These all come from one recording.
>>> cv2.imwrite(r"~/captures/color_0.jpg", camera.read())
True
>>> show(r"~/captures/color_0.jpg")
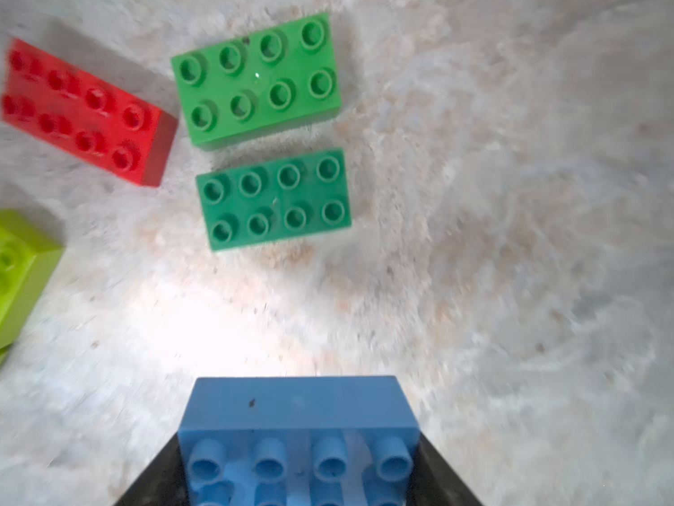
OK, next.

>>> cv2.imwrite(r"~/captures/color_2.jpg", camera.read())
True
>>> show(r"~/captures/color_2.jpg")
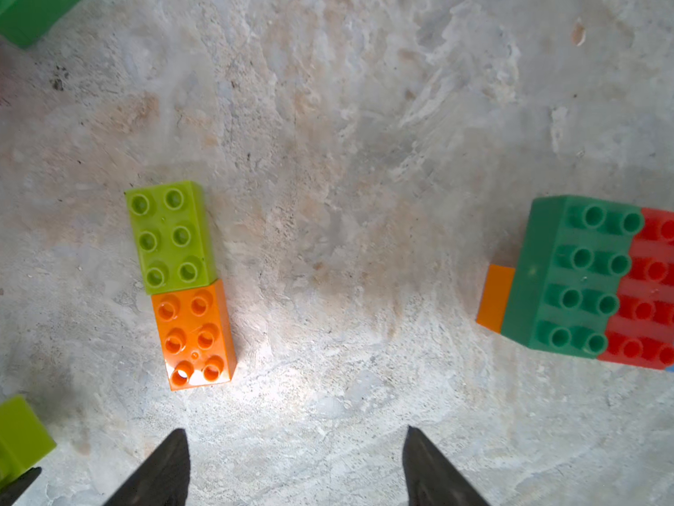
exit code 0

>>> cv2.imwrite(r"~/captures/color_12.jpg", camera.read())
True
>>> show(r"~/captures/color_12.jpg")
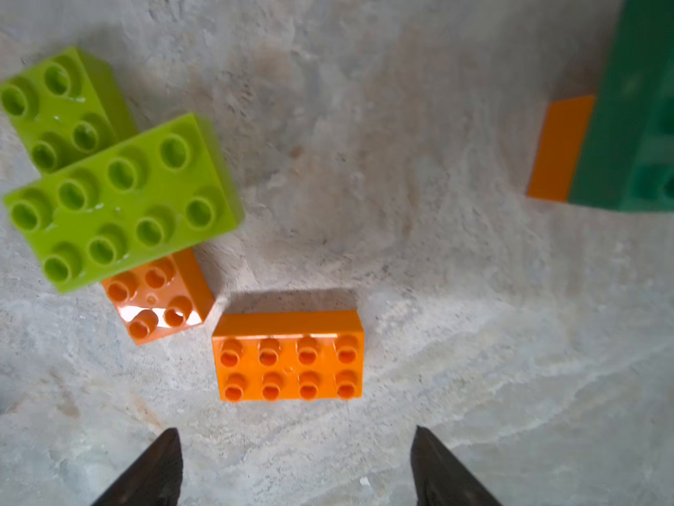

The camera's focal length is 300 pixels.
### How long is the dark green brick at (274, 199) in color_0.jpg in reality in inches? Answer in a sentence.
It comes to about 2.7 inches.

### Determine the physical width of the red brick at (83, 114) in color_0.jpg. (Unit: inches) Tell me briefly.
1.4 inches wide.

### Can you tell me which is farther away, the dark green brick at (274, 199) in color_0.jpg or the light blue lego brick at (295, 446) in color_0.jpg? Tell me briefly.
The dark green brick.

